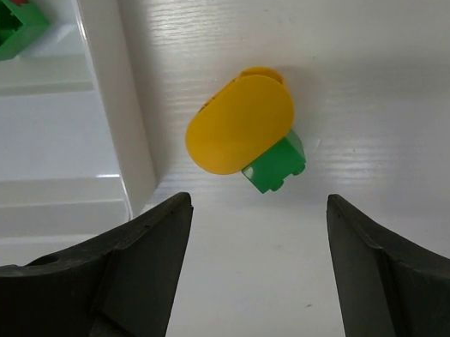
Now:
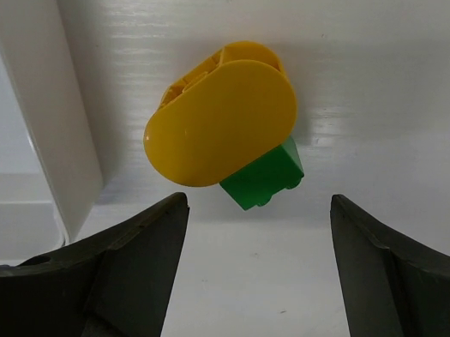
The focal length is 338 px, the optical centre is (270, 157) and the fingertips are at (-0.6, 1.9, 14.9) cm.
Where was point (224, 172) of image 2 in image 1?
[243, 162]
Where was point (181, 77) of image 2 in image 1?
[211, 97]
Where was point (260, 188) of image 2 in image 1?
[272, 174]
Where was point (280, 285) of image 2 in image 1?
[303, 277]
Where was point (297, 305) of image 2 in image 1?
[322, 299]
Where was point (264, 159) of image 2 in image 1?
[273, 150]
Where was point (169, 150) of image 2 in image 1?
[202, 146]
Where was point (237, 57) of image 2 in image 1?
[247, 75]
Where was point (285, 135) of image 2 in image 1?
[286, 129]
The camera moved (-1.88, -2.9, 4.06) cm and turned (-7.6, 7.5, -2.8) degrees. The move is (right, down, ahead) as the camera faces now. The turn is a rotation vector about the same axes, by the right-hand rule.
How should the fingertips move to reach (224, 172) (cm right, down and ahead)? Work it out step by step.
Match in image 1: (243, 162)
Lens distortion: small
Corrected for the turn = (243, 162) rotated by (7.6, -7.5, 2.8) degrees = (198, 114)
Shift in y = 114 - 172 = -58 px
Pixels from centre = 114 - 157 = -43 px
Depth = (focal length * move down - pixels from centre * move ahead) / shift = (338 * (-2.9) - (-43) * 4.06) / (-58) = (-980.2 - (-174.58)) / (-58) = -805.62 / (-58) = 13.9 cm
Right of the camera = (x - centre x) * depth / focal length = (224 - 270) * 13.9 / 338 = -1.9 cm
Down from the camera = (y - centre y) * depth / focal length = (172 - 157) * 13.9 / 338 = 0.6 cm
From the fingertips = (right, down, depth) - fingertips = (-1.9, 0.6, 13.9) - (-0.6, 1.9, 14.9) = (-1.3, -1.3, -1.0) cm
Is that point where the fingertips would close? maybe
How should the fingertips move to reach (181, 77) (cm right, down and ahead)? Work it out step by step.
Match in image 1: (211, 97)
Lens distortion: small
Corrected for the turn = (211, 97) rotated by (7.6, -7.5, 2.8) degrees = (166, 42)
Shift in y = 42 - 77 = -35 px
Pixels from centre = 42 - 157 = -115 px
Depth = (focal length * move down - pixels from centre * move ahead) / shift = (338 * (-2.9) - (-115) * 4.06) / (-35) = (-980.2 - (-466.9)) / (-35) = -513.3 / (-35) = 14.7 cm
Right of the camera = (x - centre x) * depth / focal length = (181 - 270) * 14.7 / 338 = -3.9 cm
Down from the camera = (y - centre y) * depth / focal length = (77 - 157) * 14.7 / 338 = -3.5 cm
From the fingertips = (right, down, depth) - fingertips = (-3.9, -3.5, 14.7) - (-0.6, 1.9, 14.9) = (-3.3, -5.4, -0.2) cm
Is that point where the fingertips would close? no
